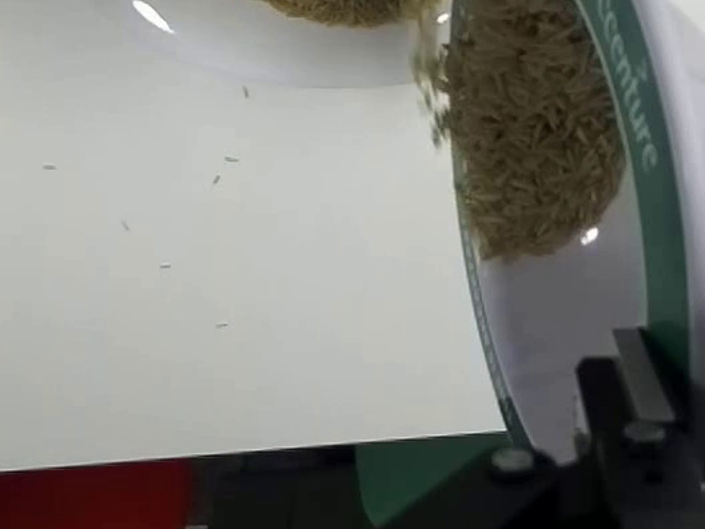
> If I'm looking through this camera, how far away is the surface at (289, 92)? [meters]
Around 0.501 meters.
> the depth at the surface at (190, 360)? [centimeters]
Around 68.8 centimeters.
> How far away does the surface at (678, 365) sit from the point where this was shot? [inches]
About 5.6 inches from the camera.
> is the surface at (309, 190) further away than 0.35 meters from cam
Yes
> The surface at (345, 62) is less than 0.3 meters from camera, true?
No
